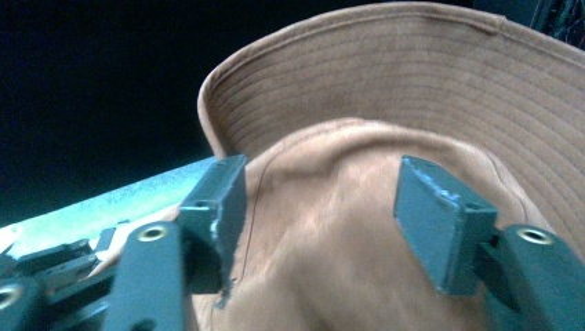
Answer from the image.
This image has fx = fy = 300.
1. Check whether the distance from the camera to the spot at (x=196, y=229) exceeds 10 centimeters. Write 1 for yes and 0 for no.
0
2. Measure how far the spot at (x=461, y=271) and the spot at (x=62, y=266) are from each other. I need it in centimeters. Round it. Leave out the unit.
34
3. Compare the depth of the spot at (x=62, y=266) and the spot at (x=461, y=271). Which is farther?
spot at (x=62, y=266)
